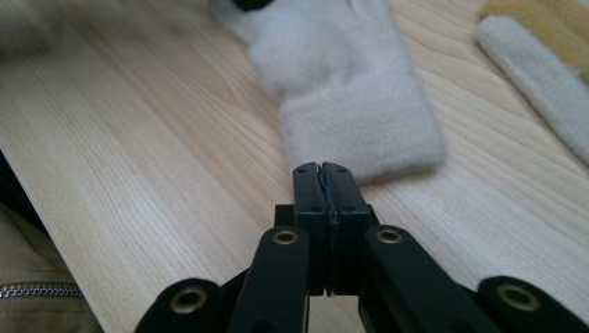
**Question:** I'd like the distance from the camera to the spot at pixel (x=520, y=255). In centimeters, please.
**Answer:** about 13.0 cm

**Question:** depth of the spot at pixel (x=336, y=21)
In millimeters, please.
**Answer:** about 188 mm

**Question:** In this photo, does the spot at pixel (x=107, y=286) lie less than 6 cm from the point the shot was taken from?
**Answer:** no

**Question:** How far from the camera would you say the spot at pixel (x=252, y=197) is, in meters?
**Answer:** about 0.154 m

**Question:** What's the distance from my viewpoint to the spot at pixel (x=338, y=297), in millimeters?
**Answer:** about 129 mm

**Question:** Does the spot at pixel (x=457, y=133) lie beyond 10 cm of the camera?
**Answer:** yes

